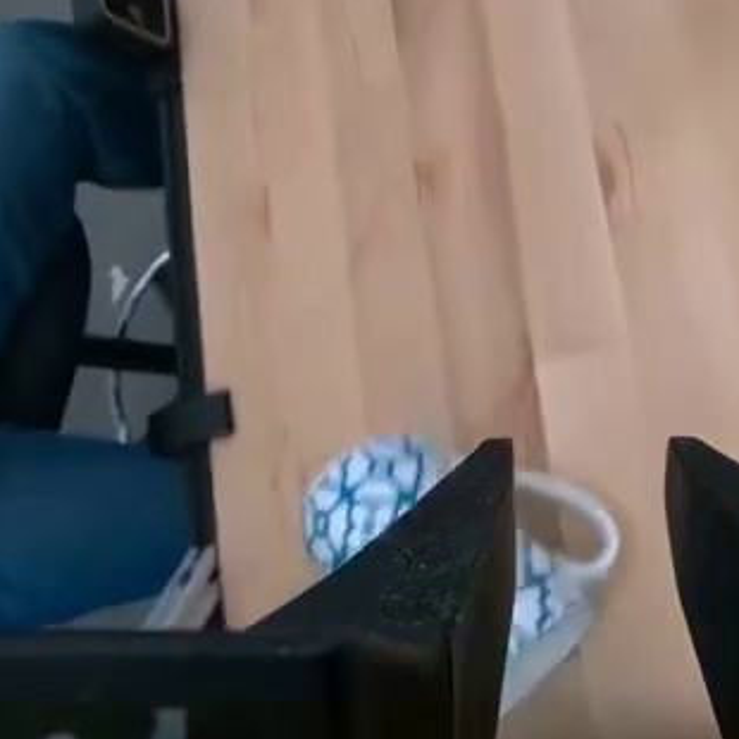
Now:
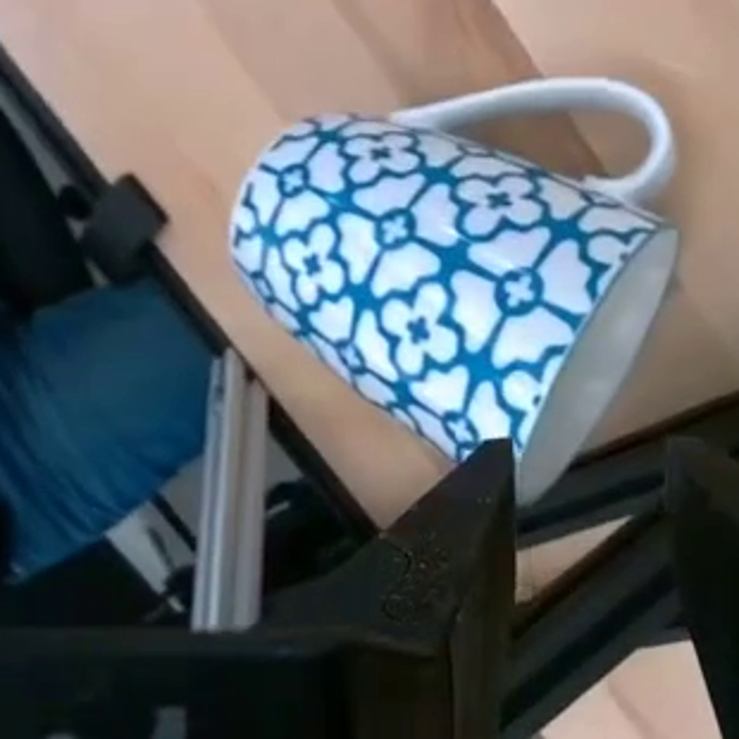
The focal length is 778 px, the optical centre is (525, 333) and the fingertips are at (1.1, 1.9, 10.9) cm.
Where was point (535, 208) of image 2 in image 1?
[525, 557]
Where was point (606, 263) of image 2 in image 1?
[552, 613]
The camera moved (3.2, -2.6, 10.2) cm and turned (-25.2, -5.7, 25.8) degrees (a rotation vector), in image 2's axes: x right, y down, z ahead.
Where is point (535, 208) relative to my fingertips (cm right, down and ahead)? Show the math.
Match in image 1: (525, 557)
Lens distortion: small
With the camera's turn undone = (525, 557) rotated by (25.2, 5.7, -25.8) degrees = (620, 180)
Shift in x = 620 - 535 = 85 px
Pixels from centre = 620 - 525 = 95 px
Depth = (focal length * move right - pixels from centre * move ahead) / shift = (778 * 3.2 - 95 * 10.2) / 85 = (2489.6 - 969) / 85 = 1520.6 / 85 = 17.9 cm
Right of the camera = (x - centre x) * depth / focal length = (535 - 525) * 17.9 / 778 = 0.2 cm
Down from the camera = (y - centre y) * depth / focal length = (208 - 333) * 17.9 / 778 = -2.9 cm
Offset = (right, down, depth) - fingertips = (0.2, -2.9, 17.9) - (1.1, 1.9, 10.9) = (-0.9, -4.8, 7.0) cm
Is that point where the fingertips would close? no
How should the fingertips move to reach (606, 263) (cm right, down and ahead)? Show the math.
Match in image 1: (552, 613)
Lens distortion: small
With the camera's turn undone = (552, 613) rotated by (25.2, 5.7, -25.8) degrees = (666, 216)
Shift in x = 666 - 606 = 60 px
Pixels from centre = 666 - 525 = 141 px
Depth = (focal length * move right - pixels from centre * move ahead) / shift = (778 * 3.2 - 141 * 10.2) / 60 = (2489.6 - 1438.2) / 60 = 1051.4 / 60 = 17.5 cm
Right of the camera = (x - centre x) * depth / focal length = (606 - 525) * 17.5 / 778 = 1.8 cm
Down from the camera = (y - centre y) * depth / focal length = (263 - 333) * 17.5 / 778 = -1.6 cm
Offset = (right, down, depth) - fingertips = (1.8, -1.6, 17.5) - (1.1, 1.9, 10.9) = (0.7, -3.5, 6.6) cm
Is that point where the fingertips would close? no
